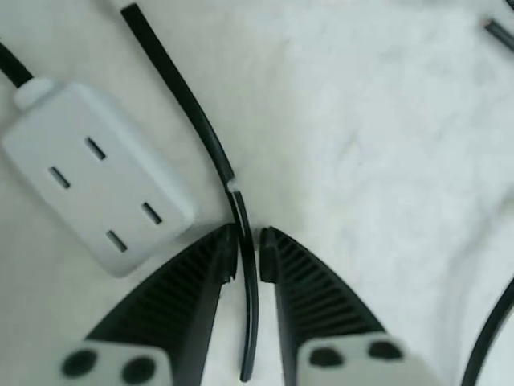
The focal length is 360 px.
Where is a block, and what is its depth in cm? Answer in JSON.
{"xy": [97, 181], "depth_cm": 12.1}
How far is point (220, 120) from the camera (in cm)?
12.6
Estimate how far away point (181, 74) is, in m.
0.122
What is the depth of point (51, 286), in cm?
13.3
